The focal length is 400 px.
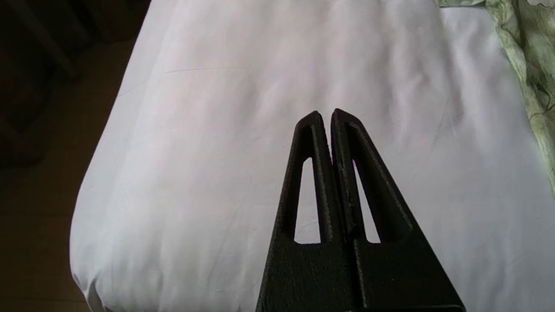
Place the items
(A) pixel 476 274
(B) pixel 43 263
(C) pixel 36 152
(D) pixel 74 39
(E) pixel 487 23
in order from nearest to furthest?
1. (A) pixel 476 274
2. (E) pixel 487 23
3. (B) pixel 43 263
4. (C) pixel 36 152
5. (D) pixel 74 39

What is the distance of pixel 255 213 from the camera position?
284mm

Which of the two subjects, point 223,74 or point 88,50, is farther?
point 88,50

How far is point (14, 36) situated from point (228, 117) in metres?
1.01

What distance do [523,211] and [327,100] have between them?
177mm

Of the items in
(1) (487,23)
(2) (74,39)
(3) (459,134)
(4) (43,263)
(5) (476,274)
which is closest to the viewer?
(5) (476,274)

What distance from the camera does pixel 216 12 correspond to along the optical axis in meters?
0.42

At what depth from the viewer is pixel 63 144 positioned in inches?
45.44

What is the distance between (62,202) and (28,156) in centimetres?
15.1

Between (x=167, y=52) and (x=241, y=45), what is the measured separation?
72 mm

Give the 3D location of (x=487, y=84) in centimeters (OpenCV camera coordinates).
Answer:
(19.5, -6.7, 35.7)

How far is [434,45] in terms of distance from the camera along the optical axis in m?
0.39

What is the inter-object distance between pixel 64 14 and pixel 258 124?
49.48 inches

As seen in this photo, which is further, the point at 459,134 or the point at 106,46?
the point at 106,46

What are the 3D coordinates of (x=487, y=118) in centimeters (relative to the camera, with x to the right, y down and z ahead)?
(18.2, -3.3, 33.4)

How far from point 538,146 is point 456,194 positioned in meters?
0.09

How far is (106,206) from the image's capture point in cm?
28.9

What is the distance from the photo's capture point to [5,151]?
3.289ft

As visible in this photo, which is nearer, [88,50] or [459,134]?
[459,134]

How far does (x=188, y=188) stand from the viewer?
294mm

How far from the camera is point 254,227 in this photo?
0.914ft

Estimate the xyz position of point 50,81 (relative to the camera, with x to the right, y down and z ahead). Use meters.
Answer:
(-0.684, -0.224, 1.207)

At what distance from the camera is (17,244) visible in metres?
0.98
